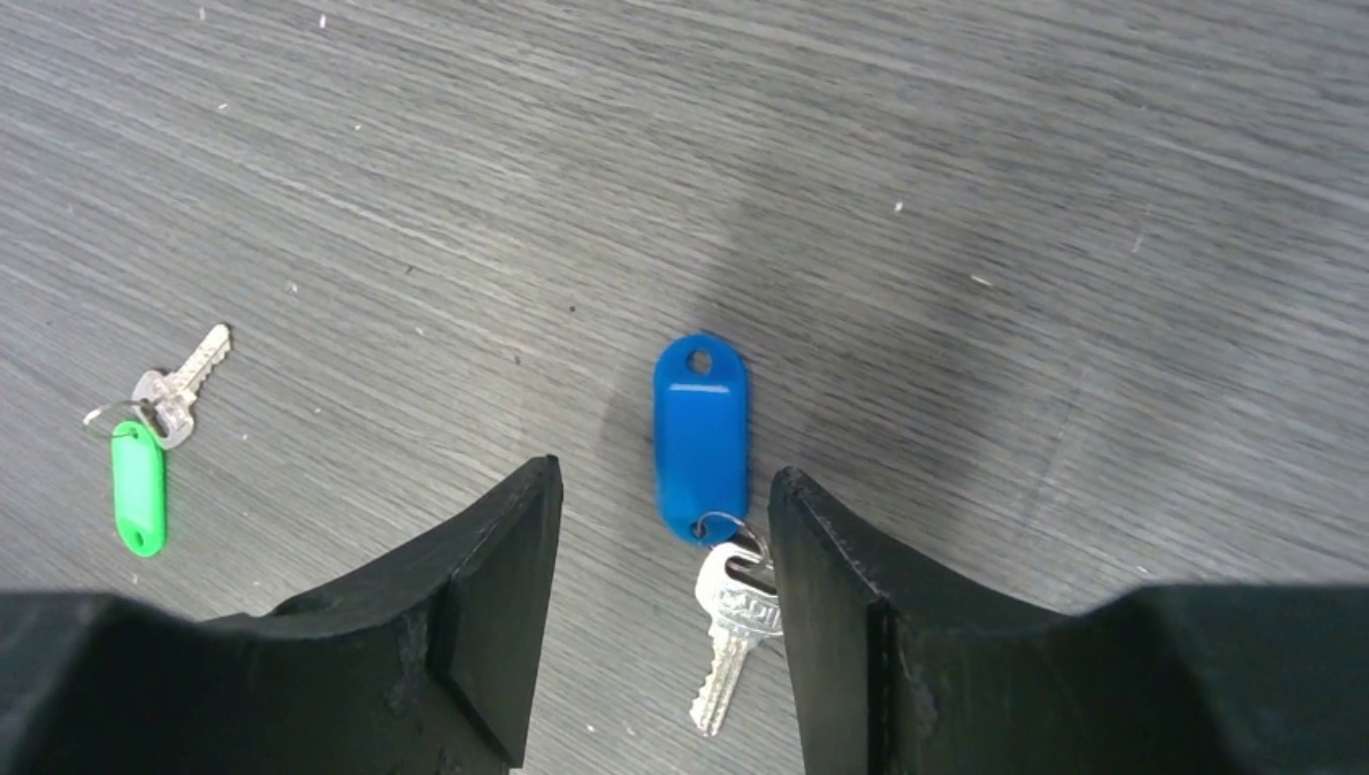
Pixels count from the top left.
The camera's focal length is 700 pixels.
If the true camera distance of the blue-tagged key at (701, 388) were mistakenly recorded as the distance of the green-headed key at (134, 451), would the recorded value for the green-headed key at (134, 451) be too low or too high?
too low
If the blue-tagged key at (701, 388) were spun around to face directly away from the green-headed key at (134, 451), which side of the picture would it be facing, right or left?
right
For the blue-tagged key at (701, 388) to have a larger x coordinate than the green-headed key at (134, 451), which way must the x-axis increase across the image: right or left?
right
